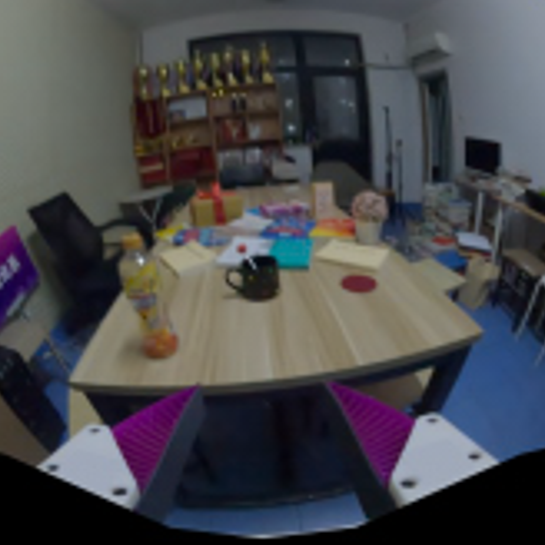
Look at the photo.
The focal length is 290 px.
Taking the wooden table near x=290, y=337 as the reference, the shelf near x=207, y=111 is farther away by 252 cm.
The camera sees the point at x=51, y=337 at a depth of 155 cm.
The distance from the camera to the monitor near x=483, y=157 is 214 cm.
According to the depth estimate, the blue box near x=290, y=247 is 88 cm from the camera.
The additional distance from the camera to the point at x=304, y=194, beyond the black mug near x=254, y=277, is 103 cm.
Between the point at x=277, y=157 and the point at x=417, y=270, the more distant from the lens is the point at x=277, y=157.
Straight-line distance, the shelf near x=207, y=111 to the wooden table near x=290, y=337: 334 cm.
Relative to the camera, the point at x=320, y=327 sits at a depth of 54 cm.
